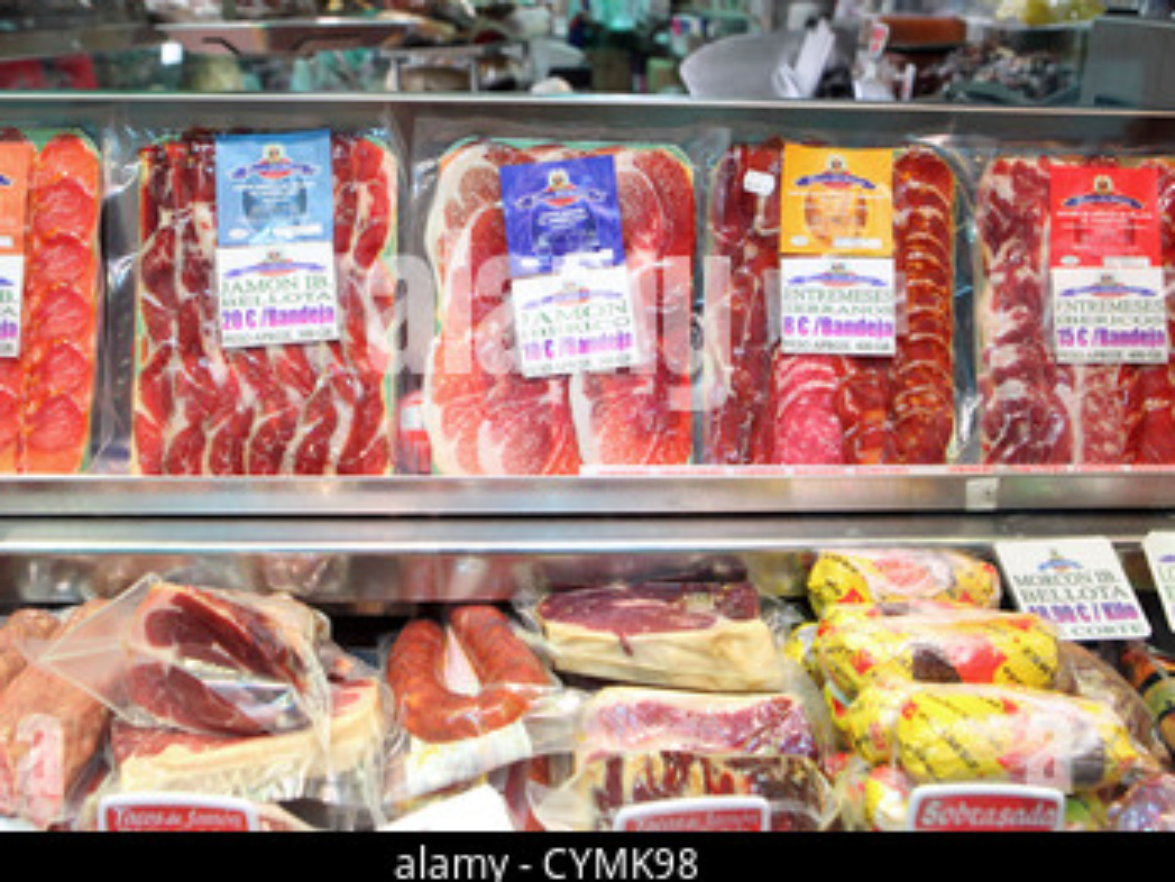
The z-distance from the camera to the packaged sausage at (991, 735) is 41.0 inches.
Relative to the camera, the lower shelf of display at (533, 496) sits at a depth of 47.8 inches.
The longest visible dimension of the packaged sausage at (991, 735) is 8.4 inches.
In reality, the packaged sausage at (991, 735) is 2.4 inches wide.
